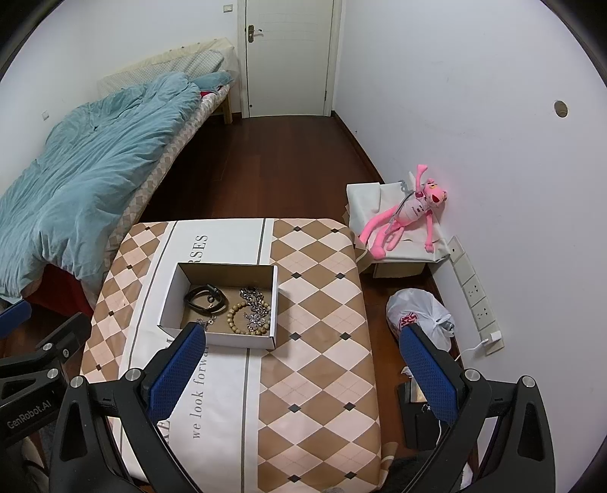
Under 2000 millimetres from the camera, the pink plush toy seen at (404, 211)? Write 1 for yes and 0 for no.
1

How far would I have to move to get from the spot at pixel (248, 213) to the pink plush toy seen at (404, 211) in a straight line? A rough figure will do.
It comes to 779 millimetres.

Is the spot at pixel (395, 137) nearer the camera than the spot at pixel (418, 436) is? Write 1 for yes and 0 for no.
0

